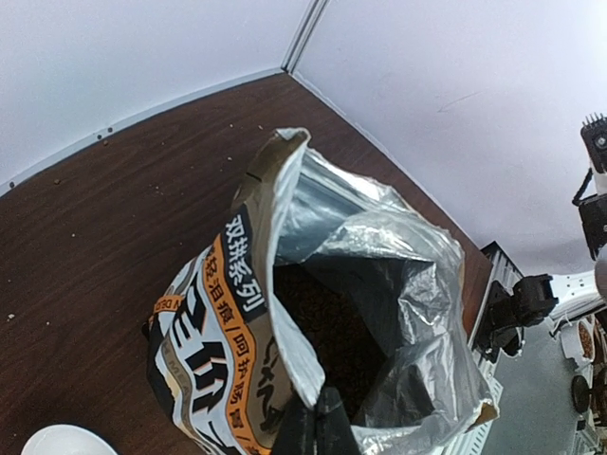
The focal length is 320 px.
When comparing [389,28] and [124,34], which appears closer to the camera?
[124,34]

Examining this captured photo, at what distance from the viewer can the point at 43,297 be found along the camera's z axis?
0.959 feet

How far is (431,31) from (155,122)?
0.575m

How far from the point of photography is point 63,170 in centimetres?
38.0

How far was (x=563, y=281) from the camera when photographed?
0.450m

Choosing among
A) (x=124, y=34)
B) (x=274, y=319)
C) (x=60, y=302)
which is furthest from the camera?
(x=124, y=34)

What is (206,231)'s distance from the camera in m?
0.435

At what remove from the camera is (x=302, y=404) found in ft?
0.263

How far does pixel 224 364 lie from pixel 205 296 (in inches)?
1.46

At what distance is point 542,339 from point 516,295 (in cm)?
26.6

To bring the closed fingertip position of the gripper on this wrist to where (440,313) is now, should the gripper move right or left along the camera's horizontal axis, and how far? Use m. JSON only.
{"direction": "right", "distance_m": 0.079}

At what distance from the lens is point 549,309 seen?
0.448 metres

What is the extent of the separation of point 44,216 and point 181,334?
0.347 meters

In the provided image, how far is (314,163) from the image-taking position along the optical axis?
0.492ft

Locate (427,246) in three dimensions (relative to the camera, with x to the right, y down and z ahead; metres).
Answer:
(0.072, 0.006, 0.190)

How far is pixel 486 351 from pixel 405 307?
1.493ft

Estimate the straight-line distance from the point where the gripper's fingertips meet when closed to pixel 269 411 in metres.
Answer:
0.017

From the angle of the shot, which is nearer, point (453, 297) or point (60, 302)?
point (453, 297)

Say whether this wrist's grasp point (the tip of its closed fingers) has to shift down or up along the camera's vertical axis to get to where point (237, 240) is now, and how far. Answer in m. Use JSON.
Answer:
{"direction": "up", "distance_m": 0.051}

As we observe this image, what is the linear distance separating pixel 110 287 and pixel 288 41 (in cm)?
68.0

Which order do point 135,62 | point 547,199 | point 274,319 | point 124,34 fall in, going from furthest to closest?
point 547,199 > point 135,62 > point 124,34 > point 274,319

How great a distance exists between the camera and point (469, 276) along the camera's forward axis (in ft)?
2.047

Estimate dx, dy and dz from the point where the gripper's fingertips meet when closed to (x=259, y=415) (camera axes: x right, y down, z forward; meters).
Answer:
(-0.020, 0.012, 0.010)

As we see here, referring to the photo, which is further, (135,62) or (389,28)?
(389,28)

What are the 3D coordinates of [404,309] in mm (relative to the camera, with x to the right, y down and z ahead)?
(62, 48, 204)

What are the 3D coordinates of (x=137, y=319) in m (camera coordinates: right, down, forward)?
(-0.208, 0.099, 0.336)

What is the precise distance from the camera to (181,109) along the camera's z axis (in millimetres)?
536
